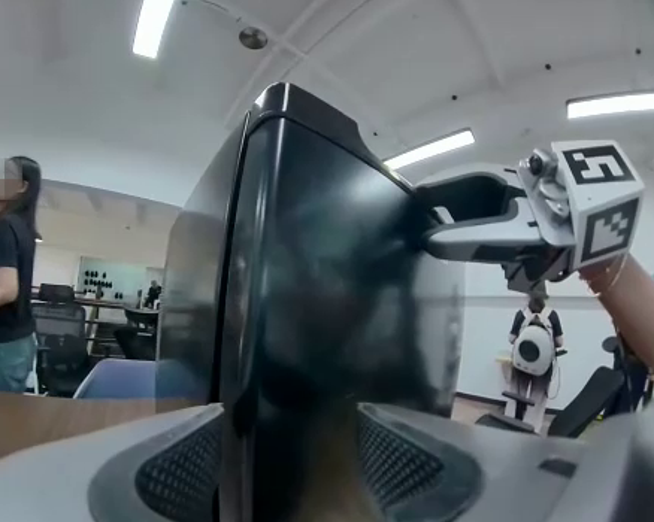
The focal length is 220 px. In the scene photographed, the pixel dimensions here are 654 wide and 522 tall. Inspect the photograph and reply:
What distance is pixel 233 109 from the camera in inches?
97.69

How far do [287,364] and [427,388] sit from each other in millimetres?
131

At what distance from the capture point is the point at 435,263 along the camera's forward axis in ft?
0.740

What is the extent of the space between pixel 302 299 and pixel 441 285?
0.615ft

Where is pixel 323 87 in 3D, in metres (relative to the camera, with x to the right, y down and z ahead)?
(0.011, -1.971, 2.297)

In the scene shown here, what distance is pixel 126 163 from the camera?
6.420 ft

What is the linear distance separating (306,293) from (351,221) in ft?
0.185

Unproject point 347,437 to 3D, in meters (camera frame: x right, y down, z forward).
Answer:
(0.015, 0.100, 0.106)

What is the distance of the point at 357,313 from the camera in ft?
0.395

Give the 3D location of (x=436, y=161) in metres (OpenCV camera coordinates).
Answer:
(1.605, -1.462, 3.137)

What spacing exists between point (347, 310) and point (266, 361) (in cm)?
4.9

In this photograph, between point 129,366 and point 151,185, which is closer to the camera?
point 129,366

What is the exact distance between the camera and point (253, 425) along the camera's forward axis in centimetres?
8.0

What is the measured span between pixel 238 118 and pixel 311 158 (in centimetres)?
331.8

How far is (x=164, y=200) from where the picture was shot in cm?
227.4

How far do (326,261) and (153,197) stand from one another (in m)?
2.970

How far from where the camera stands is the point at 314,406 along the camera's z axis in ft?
0.320

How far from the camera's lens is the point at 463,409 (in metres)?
2.415

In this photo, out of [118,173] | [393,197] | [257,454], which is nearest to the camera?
[257,454]

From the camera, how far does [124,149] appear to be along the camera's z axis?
1.934 metres

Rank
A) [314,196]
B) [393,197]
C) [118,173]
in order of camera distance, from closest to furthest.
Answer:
1. [314,196]
2. [393,197]
3. [118,173]

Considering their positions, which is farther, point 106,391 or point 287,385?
point 106,391

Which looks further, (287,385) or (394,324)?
(394,324)
